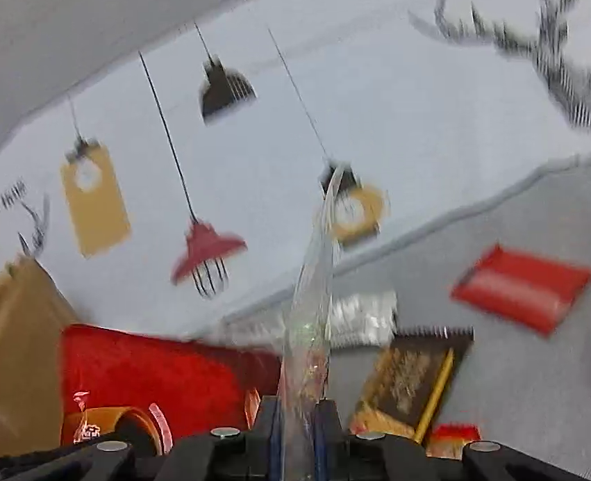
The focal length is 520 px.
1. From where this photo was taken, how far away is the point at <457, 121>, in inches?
That's 17 in.
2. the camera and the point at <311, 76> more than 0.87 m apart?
No.
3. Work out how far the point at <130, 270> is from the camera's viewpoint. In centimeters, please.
Somewhere near 49 cm.
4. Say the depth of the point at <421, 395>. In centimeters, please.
Its depth is about 26 cm.
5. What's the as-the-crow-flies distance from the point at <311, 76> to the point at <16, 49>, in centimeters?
Just about 40 cm.
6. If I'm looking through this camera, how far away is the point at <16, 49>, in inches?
Estimated at 23 in.
